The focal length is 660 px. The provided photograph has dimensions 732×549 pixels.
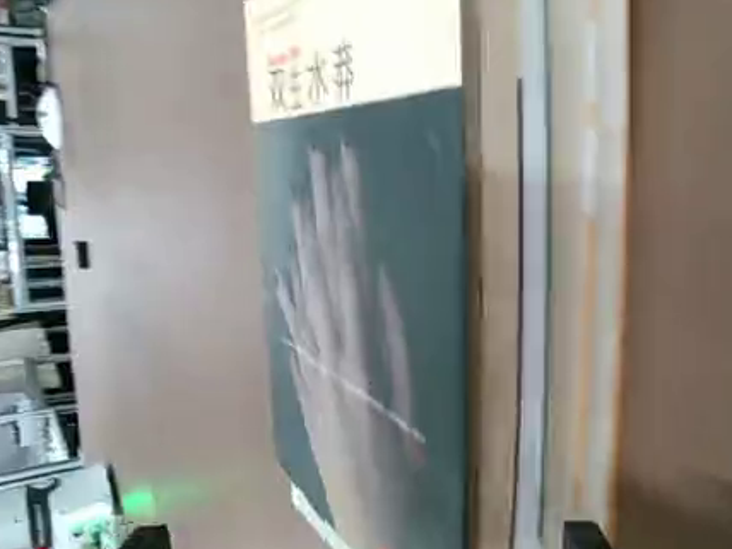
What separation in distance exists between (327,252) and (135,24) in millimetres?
652

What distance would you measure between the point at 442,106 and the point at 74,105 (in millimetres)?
1370

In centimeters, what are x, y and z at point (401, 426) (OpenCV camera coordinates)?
(1.1, 4.7, 20.2)

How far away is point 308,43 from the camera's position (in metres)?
0.24

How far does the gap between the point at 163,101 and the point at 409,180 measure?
1.890 ft

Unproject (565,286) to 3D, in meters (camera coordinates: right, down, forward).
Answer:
(0.055, 0.003, 0.178)

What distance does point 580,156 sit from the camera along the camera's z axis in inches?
6.90

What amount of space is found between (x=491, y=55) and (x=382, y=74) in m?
0.04

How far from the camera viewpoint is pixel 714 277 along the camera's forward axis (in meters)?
0.17

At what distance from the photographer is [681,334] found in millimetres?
174

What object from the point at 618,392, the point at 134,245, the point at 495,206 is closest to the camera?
the point at 495,206

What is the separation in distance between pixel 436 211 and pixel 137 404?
93.0 centimetres

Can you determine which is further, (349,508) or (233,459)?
(233,459)

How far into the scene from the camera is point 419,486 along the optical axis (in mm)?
195

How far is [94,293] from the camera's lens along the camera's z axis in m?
1.33

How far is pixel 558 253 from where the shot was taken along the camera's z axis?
6.88 inches

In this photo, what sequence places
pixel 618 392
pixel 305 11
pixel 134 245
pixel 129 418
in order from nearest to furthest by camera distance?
pixel 618 392 → pixel 305 11 → pixel 134 245 → pixel 129 418

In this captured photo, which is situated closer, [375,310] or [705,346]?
[705,346]

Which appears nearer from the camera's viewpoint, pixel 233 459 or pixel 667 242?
pixel 667 242

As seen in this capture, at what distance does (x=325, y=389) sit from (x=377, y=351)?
0.06 metres

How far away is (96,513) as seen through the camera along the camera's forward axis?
1254 mm

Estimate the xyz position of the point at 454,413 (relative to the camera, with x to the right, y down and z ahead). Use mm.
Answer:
(23, 37, 174)

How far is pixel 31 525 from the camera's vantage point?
1.23 metres
